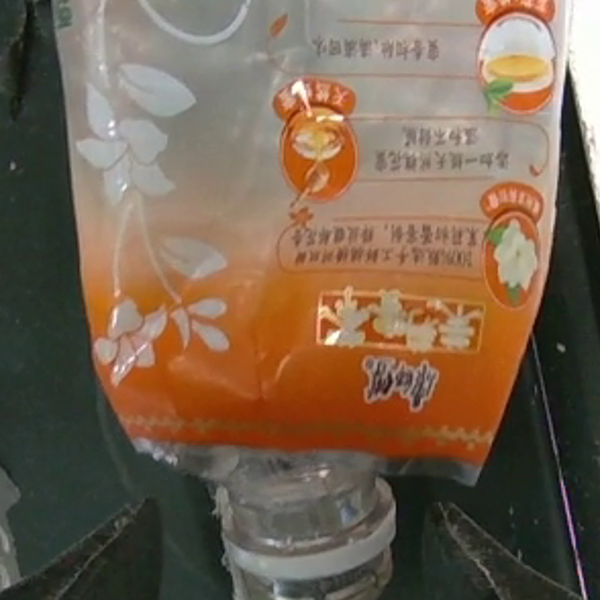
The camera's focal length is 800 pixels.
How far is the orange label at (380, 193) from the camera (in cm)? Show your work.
Physical size ≈ 6.6 cm
Opposite edges: (74, 193), (554, 193)
Size in pixels = 554 - 74 = 480 px
Distance from the camera = focal length · physical size / size in pixels = 800 · 6.6 / 480 = 11.0 cm
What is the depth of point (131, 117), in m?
0.104
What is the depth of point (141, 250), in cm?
10.9
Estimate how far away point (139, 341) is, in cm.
11.2
